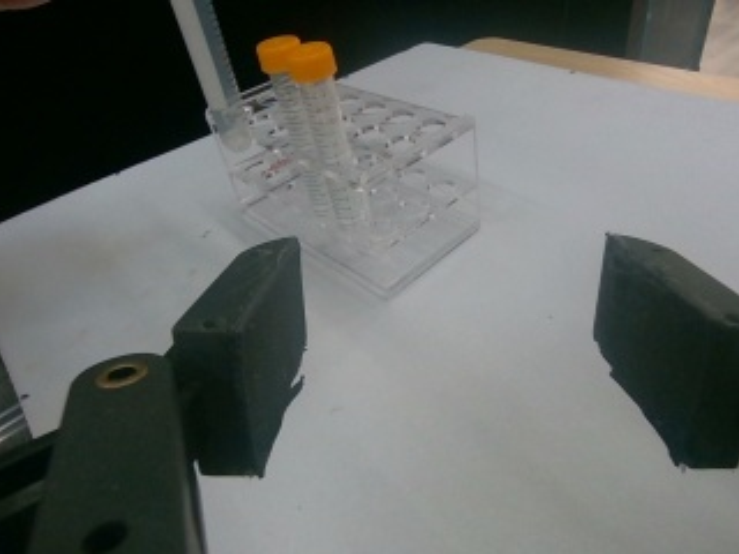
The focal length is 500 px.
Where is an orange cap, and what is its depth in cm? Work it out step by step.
Location: (312, 58)
Endpoints: (289, 62), (333, 62)
Size in the image = 333 - 289 = 44 px
Actual size ~ 1.9 cm
Distance = focal length * actual size / size in the image = 500 * 1.9 / 44 = 21.6 cm
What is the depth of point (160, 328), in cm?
27.8
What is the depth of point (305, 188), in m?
0.28
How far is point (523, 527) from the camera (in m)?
0.18
